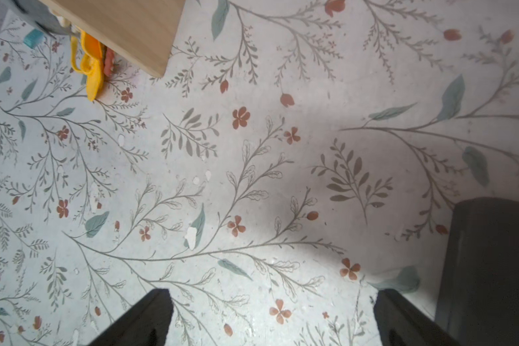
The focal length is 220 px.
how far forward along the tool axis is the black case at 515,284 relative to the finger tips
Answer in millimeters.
9 millimeters.
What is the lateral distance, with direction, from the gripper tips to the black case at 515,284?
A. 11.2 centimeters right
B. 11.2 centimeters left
A.
